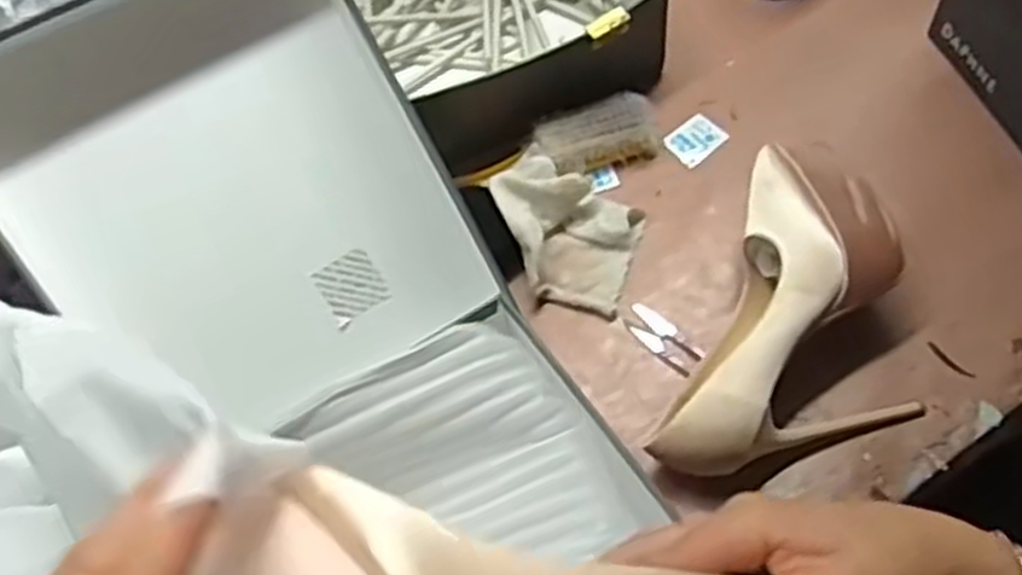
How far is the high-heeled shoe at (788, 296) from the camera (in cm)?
66.3
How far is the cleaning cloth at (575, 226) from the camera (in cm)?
72.5
